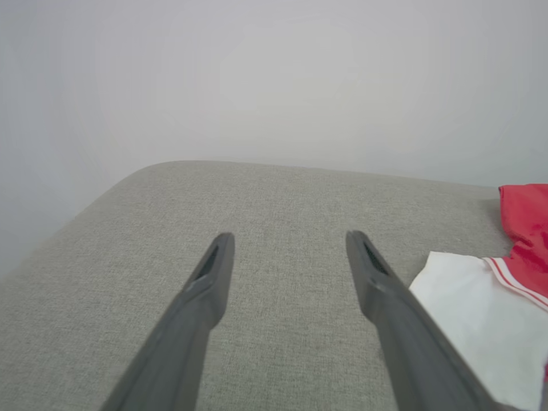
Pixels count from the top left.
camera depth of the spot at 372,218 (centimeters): 32.0
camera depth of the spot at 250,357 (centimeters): 19.7
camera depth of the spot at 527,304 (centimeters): 18.4
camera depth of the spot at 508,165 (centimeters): 55.7
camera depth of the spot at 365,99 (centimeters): 52.7
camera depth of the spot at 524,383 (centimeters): 13.3
